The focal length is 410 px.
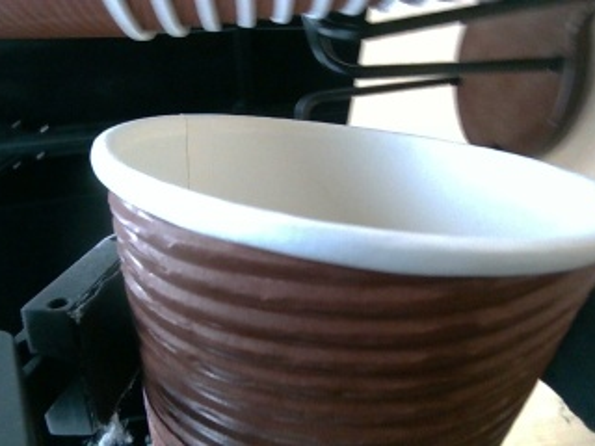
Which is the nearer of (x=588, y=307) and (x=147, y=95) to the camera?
(x=588, y=307)

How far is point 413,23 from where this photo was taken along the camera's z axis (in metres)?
0.160

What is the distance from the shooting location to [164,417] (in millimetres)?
66

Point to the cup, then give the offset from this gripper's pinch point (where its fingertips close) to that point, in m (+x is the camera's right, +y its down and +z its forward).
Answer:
(348,307), offset (-0.002, 0.003, -0.066)

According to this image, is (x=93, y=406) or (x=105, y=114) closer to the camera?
(x=93, y=406)

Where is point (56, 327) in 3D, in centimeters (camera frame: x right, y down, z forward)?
(-3.8, 1.7, 6.3)

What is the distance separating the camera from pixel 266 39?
1248mm

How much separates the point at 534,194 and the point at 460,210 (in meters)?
0.023

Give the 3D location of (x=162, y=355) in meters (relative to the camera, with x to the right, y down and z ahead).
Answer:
(-0.020, 0.020, 0.060)

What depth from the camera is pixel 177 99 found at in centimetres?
130.6

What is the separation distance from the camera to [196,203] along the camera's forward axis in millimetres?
46

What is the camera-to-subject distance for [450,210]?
0.116m

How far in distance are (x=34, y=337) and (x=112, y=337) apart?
1.2 cm

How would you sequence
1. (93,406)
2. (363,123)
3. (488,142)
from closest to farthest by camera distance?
(93,406), (488,142), (363,123)

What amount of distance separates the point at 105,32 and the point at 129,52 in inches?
46.21

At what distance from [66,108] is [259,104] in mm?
602

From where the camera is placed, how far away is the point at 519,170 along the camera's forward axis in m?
0.095

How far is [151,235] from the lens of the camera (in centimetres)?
5.1
